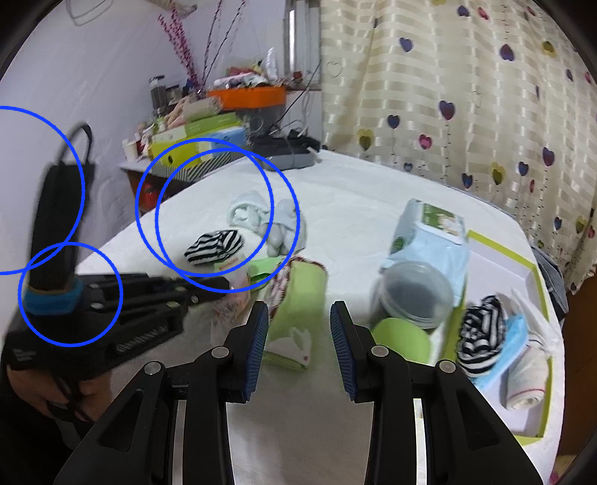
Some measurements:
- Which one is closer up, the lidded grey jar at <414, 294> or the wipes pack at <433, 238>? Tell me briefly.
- The lidded grey jar.
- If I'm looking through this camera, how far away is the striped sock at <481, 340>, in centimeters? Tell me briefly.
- Its depth is about 13.7 centimeters.
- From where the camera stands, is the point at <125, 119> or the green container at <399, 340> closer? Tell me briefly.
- Closer: the green container at <399, 340>
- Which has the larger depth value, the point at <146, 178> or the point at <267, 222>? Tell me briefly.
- The point at <146, 178> is the farther one.
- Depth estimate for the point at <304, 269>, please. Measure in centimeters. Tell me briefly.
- The depth is 22.7 centimeters.
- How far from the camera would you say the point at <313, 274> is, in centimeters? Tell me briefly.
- 22.7 centimeters.
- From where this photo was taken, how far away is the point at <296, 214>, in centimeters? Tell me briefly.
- The depth is 29.0 centimeters.
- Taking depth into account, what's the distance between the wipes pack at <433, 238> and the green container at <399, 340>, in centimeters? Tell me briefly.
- My estimate is 12.8 centimeters.
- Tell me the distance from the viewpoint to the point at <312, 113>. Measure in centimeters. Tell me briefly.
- It's 76.8 centimeters away.
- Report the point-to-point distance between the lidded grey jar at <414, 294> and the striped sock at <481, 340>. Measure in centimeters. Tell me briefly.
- Around 7.9 centimeters, point to point.
